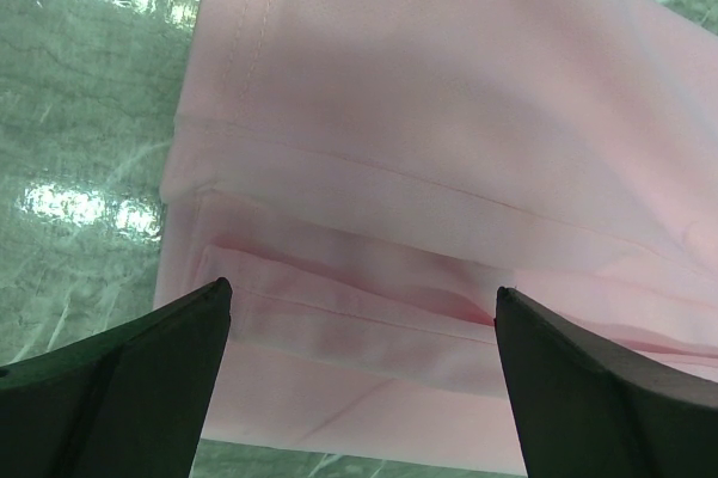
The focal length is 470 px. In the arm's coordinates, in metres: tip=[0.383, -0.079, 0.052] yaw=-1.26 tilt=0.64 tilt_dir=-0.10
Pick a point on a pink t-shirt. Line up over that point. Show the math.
Pink t-shirt: pixel (478, 93)
Going straight down, the gripper lands at: (337, 255)
Error right in the image ~ 0.053 m
Error up in the image ~ 0.062 m
Image right, in the arm's axes = (cos(yaw), sin(yaw)) = (cos(-1.26), sin(-1.26)) = (0.306, -0.952)
Image up, in the arm's axes = (-sin(yaw), cos(yaw)) = (0.952, 0.306)
Move = error right * image right + error up * image up = 0.053 * (0.306, -0.952) + 0.062 * (0.952, 0.306) = (0.075, -0.031) m
Goal = tip + move = (0.383, -0.079) + (0.075, -0.031) = (0.458, -0.110) m
Length of the move = sqrt(0.075**2 + (-0.031)**2) = 0.081 m
Already lined up (within 0.02 m)? 0.081 >= 0.02, so no
